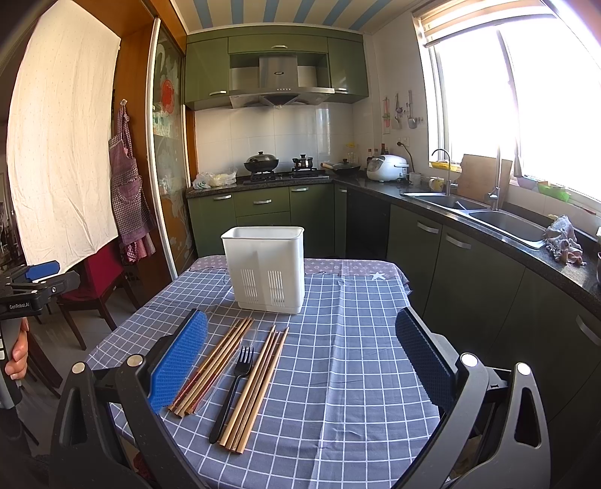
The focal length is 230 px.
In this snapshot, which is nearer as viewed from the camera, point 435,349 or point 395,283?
point 435,349

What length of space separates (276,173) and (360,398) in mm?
2266

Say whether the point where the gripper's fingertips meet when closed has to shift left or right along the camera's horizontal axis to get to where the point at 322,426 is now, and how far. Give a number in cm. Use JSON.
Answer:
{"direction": "right", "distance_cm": 2.8}

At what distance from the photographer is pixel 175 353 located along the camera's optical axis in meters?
0.08

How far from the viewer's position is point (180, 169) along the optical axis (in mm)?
1699

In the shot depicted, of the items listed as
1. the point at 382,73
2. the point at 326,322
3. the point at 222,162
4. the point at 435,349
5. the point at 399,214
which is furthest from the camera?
the point at 222,162

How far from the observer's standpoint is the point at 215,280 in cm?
57.7

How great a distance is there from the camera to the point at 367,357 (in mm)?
321

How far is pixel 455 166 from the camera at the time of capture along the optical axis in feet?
3.79

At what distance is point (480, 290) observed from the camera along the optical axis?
0.60 metres

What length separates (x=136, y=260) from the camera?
1.32 meters

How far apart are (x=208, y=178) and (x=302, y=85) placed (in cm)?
138.7

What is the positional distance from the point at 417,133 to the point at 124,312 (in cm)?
280.4

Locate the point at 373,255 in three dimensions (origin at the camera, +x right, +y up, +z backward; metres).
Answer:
(0.485, -0.049, -1.435)

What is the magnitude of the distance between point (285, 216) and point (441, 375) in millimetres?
1977

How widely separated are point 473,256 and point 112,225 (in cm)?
179.1

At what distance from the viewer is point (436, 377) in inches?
2.54

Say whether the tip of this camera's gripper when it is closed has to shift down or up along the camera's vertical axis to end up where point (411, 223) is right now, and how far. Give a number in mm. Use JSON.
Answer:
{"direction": "up", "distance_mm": 150}

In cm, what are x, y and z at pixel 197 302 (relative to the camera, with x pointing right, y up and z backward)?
(-22.9, -12.4, -48.3)

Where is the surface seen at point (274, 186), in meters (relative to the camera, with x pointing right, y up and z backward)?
(-0.197, 0.519, -1.882)

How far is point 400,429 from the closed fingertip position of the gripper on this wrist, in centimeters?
23.2

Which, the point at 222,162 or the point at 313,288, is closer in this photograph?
the point at 313,288

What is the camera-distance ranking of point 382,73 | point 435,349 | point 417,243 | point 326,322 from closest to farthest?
1. point 435,349
2. point 326,322
3. point 417,243
4. point 382,73

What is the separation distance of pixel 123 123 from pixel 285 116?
1637 mm

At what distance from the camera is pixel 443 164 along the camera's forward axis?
127.4 cm

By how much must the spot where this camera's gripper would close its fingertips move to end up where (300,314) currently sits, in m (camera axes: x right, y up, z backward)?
(0.003, -0.092, -0.307)

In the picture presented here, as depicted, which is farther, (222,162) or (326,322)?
(222,162)
